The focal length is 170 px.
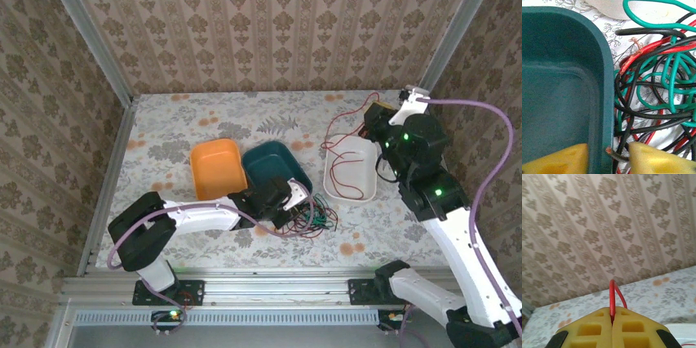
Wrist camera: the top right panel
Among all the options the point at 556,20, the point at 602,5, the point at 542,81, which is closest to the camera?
the point at 556,20

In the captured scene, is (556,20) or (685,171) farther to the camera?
(556,20)

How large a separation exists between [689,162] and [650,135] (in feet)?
0.26

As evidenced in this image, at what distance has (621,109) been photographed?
0.402 ft

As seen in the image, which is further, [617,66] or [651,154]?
[617,66]

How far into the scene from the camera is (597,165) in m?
0.14

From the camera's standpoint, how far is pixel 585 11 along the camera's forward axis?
0.19 m

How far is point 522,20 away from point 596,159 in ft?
0.41

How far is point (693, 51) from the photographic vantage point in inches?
6.62

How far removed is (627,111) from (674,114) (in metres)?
0.03

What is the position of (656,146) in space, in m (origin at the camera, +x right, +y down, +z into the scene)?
(0.041, 0.052, 0.146)

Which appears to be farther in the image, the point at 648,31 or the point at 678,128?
the point at 678,128

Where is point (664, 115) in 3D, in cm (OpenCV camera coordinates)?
(3.7, 1.9, 11.1)

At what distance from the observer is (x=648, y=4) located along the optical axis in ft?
0.62

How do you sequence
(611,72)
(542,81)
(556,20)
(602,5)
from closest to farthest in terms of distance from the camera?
(611,72)
(556,20)
(542,81)
(602,5)

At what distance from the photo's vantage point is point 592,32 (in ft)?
0.35

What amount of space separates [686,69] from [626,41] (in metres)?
0.07

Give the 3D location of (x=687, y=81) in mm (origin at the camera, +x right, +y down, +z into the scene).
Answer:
(65, -5, 141)

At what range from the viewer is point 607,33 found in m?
0.18

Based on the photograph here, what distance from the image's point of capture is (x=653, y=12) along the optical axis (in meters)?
0.18

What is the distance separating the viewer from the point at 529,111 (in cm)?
16.1

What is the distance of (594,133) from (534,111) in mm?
62

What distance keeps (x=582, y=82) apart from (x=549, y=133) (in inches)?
2.24
